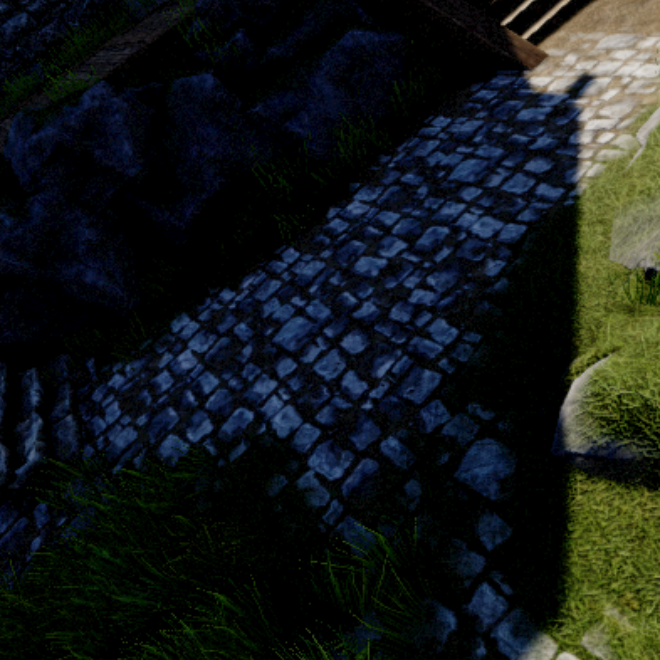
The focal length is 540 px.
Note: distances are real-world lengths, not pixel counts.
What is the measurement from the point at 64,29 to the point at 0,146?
578 centimetres

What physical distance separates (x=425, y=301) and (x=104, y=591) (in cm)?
362

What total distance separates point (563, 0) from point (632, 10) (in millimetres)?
1059

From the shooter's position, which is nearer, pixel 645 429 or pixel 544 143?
pixel 645 429

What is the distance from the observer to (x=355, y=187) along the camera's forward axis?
7335 millimetres

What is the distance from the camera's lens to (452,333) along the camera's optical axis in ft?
15.3

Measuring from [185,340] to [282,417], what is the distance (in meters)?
2.26

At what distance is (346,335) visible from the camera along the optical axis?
532cm

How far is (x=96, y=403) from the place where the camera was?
664cm

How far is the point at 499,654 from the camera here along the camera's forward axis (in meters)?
2.70

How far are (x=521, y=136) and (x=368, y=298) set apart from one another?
271 centimetres

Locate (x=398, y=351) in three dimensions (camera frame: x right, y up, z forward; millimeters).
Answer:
(635, -214, 4826)

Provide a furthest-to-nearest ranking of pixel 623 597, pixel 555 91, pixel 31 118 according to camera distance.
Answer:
1. pixel 31 118
2. pixel 555 91
3. pixel 623 597

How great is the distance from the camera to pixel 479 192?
591 centimetres

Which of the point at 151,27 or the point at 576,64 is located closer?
the point at 576,64

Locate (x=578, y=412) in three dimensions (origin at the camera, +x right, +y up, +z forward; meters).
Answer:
(1.63, -0.54, 3.32)

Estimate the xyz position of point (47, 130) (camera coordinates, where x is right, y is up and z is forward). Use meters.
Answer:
(-3.22, 2.25, 6.95)

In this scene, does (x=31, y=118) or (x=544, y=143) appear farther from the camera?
(x=31, y=118)

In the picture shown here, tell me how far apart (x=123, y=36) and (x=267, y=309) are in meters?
6.95

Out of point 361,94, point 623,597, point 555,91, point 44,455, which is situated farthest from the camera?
point 361,94

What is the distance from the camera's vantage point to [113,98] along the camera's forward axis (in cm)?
739

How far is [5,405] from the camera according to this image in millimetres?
6624

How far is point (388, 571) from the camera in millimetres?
3392
